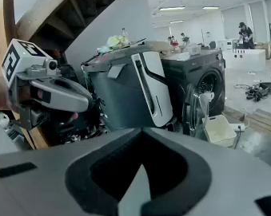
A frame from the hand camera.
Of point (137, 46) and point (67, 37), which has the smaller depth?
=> Point (137, 46).
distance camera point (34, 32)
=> 66.0 centimeters.
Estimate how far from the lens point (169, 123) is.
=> 133.0 centimeters.
